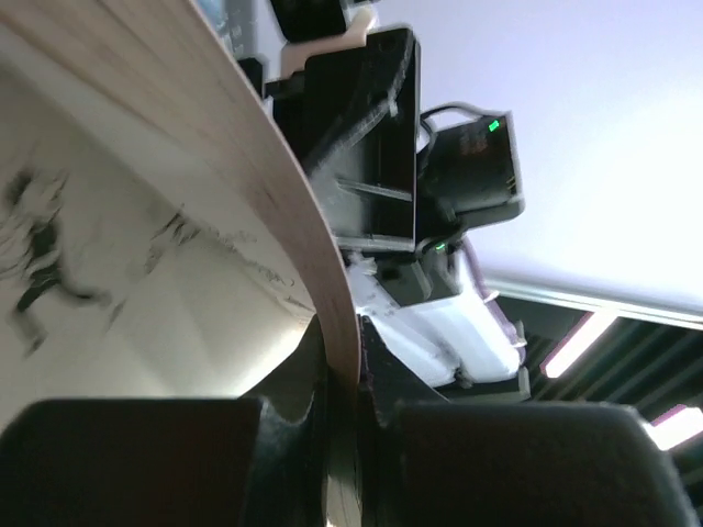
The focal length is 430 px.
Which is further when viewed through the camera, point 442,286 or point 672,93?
point 672,93

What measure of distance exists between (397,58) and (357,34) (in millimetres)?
56

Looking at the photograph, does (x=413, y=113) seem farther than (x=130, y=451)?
Yes

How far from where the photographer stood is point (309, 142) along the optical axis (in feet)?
0.70

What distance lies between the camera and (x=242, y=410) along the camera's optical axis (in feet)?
0.11

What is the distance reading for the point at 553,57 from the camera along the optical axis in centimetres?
53.8

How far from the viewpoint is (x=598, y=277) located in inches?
33.41

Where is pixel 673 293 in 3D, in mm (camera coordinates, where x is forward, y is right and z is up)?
(840, 636, -52)

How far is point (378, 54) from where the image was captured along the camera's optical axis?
0.631ft

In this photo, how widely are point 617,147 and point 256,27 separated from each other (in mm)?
529

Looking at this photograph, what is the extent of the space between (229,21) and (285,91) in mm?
258

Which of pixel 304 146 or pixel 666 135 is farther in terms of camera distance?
pixel 666 135

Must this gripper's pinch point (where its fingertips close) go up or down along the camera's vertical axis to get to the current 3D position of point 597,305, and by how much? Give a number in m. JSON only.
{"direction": "down", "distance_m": 0.062}

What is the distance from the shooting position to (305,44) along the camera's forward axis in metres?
0.24

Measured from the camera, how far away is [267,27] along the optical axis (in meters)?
0.55

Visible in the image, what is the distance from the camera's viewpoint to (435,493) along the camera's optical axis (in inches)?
1.16

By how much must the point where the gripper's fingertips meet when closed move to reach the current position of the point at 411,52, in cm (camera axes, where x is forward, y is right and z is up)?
(4.5, 2.8, 11.8)

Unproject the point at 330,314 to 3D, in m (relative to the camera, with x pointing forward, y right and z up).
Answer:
(0.101, -0.005, -0.011)

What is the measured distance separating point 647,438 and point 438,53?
61.0 cm

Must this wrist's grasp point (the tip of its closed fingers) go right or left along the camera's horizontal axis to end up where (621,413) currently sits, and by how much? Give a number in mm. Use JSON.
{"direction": "right", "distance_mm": 23}

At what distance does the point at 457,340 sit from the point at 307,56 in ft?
0.98

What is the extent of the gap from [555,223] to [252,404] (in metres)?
0.81

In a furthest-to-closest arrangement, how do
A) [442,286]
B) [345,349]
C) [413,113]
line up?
[442,286] > [413,113] > [345,349]

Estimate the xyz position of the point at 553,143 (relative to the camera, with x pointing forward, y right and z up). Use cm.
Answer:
(63.1, 29.6, 18.5)

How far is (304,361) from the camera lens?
0.322 feet

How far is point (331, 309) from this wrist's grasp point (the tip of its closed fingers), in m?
0.05

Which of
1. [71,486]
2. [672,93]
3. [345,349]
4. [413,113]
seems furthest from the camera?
[672,93]
